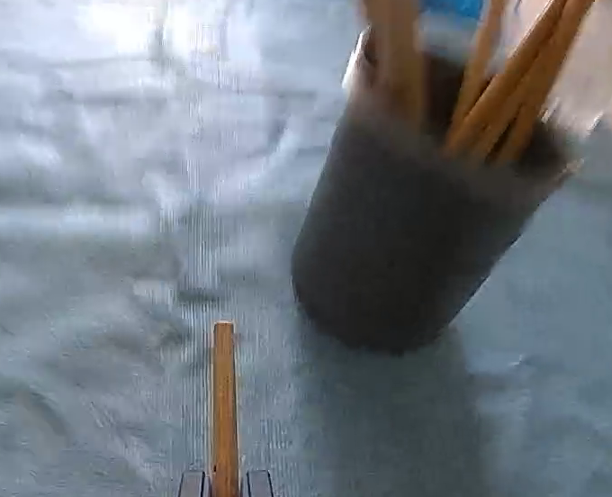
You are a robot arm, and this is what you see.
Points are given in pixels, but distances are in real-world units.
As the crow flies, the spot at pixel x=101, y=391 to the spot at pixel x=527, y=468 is 17.2 centimeters.
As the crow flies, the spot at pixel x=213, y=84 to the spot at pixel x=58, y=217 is 14.1 centimeters.
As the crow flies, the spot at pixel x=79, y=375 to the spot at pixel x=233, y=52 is 25.4 centimeters.
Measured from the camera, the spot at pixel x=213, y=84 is 32.3 centimeters away.
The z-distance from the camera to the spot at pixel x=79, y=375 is 17.9 centimeters.
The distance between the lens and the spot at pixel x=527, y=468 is 20.4 centimeters.
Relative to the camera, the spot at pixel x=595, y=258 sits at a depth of 31.8 centimeters.
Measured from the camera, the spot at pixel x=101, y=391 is 17.8 centimeters away.
